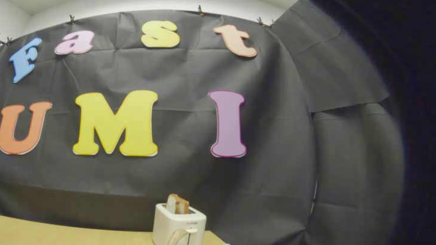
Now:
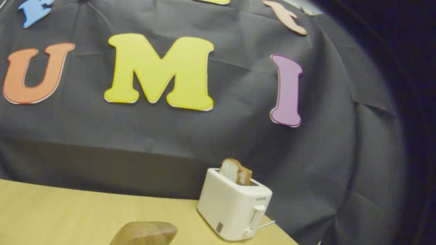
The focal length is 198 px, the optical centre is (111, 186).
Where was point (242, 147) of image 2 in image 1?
[186, 183]
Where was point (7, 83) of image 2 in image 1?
[0, 135]
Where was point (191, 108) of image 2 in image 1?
[139, 155]
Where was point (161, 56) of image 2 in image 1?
[114, 112]
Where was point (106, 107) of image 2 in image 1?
[74, 158]
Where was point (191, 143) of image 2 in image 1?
[142, 184]
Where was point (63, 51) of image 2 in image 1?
[43, 109]
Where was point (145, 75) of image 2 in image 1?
[102, 130]
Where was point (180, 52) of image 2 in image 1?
[129, 106]
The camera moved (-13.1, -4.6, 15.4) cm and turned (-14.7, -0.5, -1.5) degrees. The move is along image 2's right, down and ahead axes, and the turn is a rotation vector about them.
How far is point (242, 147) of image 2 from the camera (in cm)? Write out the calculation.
Same point in image 1: (186, 183)
Lens distortion: too large to triangulate
Estimated depth ≈ 55.6 cm
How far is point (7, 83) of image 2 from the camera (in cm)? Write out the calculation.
Same point in image 1: (0, 135)
Lens distortion: too large to triangulate
Estimated depth ≈ 66.9 cm
